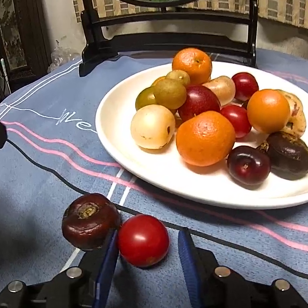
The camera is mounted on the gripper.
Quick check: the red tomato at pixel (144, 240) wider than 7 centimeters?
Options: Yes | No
No
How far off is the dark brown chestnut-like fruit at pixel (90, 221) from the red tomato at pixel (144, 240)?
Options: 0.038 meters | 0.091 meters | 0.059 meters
0.038 meters
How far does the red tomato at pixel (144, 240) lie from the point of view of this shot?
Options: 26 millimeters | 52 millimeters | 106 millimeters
106 millimeters
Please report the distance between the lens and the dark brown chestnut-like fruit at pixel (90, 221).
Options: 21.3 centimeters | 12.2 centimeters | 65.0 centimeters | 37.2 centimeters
12.2 centimeters
